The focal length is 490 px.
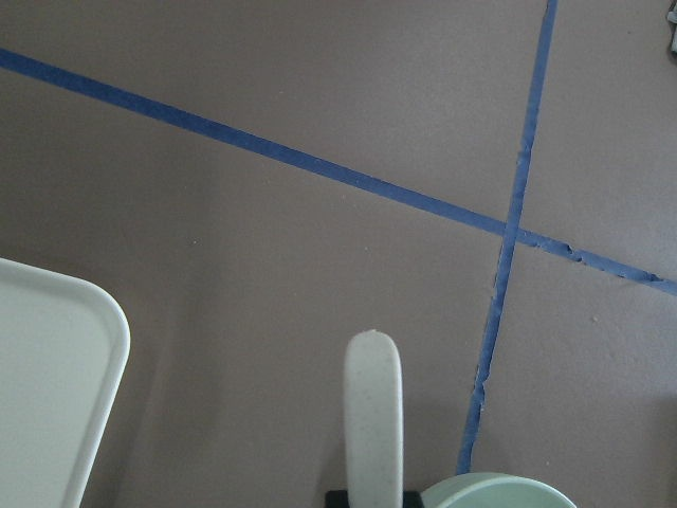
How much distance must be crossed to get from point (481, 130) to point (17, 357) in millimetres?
307

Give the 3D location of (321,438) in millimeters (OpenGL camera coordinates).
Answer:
(-11, -107, -289)

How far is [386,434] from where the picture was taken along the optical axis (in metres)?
0.138

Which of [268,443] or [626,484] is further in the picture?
[626,484]

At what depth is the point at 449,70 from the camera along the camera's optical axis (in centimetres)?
33.4

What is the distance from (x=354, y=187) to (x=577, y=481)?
25.1cm

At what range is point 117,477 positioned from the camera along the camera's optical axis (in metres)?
0.257

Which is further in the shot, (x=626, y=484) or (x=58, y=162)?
(x=626, y=484)

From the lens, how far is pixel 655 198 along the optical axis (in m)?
0.376

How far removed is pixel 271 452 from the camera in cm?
28.1

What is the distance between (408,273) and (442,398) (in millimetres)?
82

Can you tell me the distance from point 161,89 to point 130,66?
0.80 inches

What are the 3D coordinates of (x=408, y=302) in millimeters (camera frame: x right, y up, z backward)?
(44, -29, -312)

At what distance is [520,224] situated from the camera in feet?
1.116

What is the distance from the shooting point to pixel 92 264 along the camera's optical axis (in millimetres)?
263

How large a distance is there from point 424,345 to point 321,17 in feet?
0.716

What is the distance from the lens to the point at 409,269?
12.37 inches

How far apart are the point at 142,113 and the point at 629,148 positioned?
346mm

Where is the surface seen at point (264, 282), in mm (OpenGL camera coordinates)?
(-43, -15, -288)

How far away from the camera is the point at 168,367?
10.59 inches
